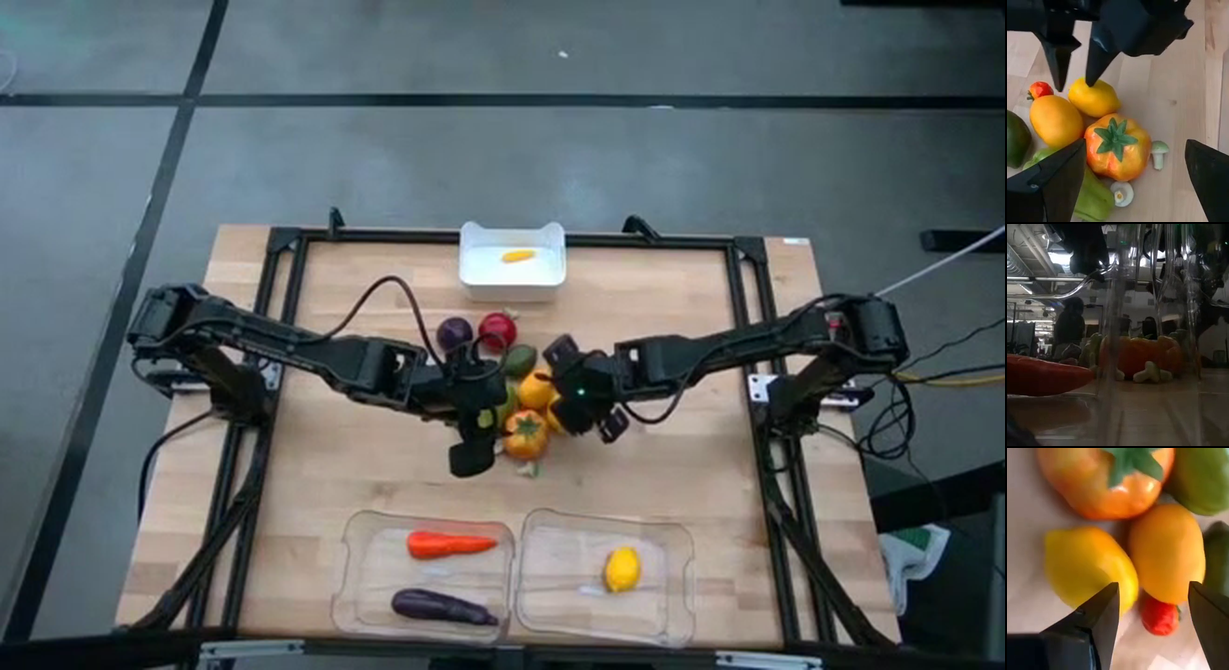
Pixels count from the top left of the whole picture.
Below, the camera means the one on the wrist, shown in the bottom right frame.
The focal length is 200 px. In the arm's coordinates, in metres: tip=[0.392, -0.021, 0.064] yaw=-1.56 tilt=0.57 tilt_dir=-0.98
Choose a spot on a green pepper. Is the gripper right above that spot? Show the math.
Green pepper: at (1216, 476)
Spot straight below the gripper: (1132, 586)
Offset right in the picture ≈ 0.047 m
Offset up in the picture ≈ 0.069 m
Picture right, in the arm's axes = (cos(yaw), sin(yaw)) = (cos(-1.56), sin(-1.56)) = (0.011, -1.000)
Picture up, in the arm's axes = (-sin(yaw), cos(yaw)) = (1.000, 0.011)
Move = offset right * picture right + offset up * picture up = 0.047 * (0.011, -1.000) + 0.069 * (1.000, 0.011) = (0.070, -0.046) m
Goal = tip + move = (0.392, -0.021) + (0.070, -0.046) = (0.462, -0.067) m
Distance to move = sqrt(0.070^2 + (-0.046)^2) = 0.084 m
Lined up (within 0.02 m)? 0.084 >= 0.02, so no
